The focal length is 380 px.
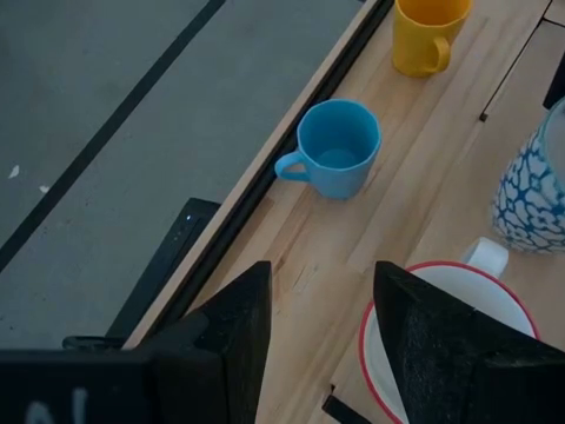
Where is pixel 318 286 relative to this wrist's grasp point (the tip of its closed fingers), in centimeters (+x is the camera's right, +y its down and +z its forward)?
(2.8, 6.7, 33.4)

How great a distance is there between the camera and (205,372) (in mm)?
50

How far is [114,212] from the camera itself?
150.4 cm

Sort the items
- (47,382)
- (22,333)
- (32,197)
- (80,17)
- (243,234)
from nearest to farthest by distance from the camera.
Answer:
(47,382), (243,234), (22,333), (32,197), (80,17)

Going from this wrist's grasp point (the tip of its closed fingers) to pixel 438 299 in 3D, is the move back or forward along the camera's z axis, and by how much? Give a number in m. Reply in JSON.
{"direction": "back", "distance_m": 0.030}

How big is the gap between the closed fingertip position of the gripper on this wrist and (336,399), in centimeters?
33.0

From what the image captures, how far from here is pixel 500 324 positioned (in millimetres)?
68

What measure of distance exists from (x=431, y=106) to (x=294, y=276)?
292 mm

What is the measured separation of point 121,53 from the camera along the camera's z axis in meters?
1.815

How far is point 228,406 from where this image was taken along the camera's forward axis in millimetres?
61

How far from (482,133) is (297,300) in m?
0.319

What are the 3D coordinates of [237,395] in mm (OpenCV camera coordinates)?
(-8, 32, 66)

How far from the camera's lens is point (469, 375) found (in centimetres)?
6.0

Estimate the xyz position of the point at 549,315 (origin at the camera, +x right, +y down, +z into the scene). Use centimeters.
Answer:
(29.0, 11.2, 40.0)

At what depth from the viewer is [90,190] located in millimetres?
1557

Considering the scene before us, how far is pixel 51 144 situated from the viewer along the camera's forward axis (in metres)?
1.672

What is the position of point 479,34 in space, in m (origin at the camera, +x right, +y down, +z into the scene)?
(0.284, -0.255, 0.538)

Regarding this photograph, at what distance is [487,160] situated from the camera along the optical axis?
1.543 feet

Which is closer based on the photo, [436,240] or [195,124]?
[436,240]

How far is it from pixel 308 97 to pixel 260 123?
1.073 meters

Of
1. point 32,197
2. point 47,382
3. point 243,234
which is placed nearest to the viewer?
point 47,382

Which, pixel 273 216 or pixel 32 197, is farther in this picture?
pixel 32 197

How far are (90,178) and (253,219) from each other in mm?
1337

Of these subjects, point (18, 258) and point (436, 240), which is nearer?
point (436, 240)

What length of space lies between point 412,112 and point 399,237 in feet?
0.581

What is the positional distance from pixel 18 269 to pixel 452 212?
1.601m

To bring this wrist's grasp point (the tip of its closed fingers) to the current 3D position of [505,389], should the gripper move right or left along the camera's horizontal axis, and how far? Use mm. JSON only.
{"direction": "right", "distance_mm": 17}
